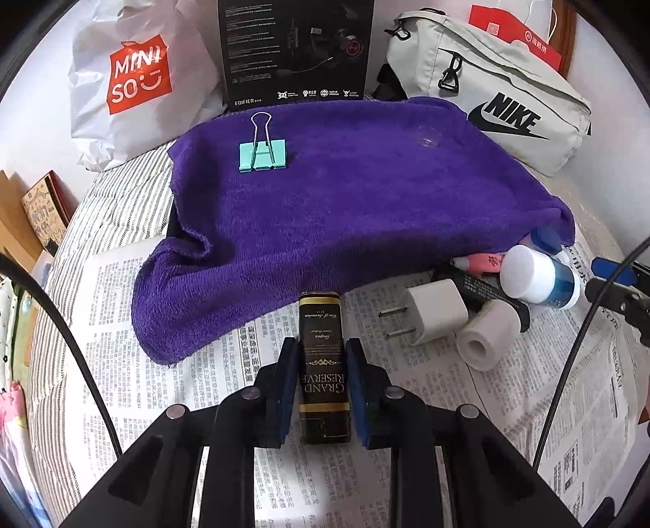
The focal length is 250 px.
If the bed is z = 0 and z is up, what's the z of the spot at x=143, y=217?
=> about 0.0 cm
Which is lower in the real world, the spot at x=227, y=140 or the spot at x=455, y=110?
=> the spot at x=227, y=140
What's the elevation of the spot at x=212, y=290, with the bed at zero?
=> about 3.3 cm
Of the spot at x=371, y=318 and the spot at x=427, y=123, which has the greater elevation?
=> the spot at x=427, y=123
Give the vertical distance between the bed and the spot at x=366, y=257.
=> about 3.0 cm
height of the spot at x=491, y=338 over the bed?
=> about 2.6 cm
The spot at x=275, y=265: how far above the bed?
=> about 3.6 cm
